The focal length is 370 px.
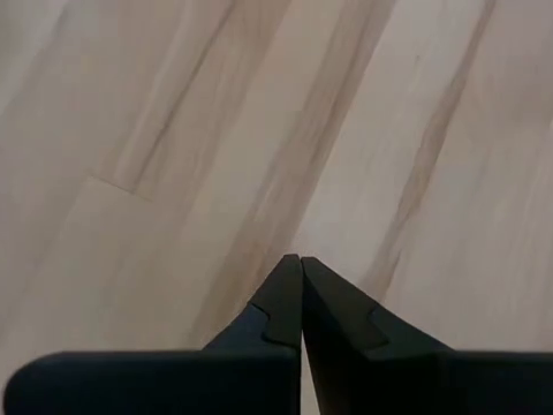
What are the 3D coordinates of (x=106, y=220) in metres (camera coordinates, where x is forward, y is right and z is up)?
(0.157, -0.073, -0.006)

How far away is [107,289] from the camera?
15.3 centimetres

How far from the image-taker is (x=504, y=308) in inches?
6.67

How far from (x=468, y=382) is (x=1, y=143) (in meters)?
0.190

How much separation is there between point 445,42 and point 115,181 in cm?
17.1

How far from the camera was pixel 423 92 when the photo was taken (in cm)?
18.1

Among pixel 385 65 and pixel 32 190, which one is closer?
pixel 32 190

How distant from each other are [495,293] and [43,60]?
0.758 feet

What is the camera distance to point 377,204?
0.170 meters

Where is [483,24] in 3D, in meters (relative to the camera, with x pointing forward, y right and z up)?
(0.189, 0.104, 0.092)

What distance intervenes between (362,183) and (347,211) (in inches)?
0.58

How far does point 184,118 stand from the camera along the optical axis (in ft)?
0.549

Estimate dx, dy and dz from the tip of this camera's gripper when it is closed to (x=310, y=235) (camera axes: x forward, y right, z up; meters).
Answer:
(0.056, 0.007, 0.007)

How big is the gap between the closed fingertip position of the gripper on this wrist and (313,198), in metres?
0.064

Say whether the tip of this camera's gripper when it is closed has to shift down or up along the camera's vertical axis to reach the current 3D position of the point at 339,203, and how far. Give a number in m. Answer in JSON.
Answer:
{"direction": "up", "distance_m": 0.021}

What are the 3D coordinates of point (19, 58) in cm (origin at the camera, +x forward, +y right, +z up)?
(16.4, -11.7, 6.7)

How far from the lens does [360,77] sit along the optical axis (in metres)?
0.179

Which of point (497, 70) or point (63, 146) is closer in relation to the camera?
point (63, 146)

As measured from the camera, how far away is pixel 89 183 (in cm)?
15.9

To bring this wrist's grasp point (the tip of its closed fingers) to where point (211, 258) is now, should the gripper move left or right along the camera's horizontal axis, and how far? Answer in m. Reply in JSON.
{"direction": "left", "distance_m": 0.036}

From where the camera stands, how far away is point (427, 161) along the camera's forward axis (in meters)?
0.176

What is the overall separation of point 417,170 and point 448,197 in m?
0.019

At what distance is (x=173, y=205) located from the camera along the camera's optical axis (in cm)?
16.1
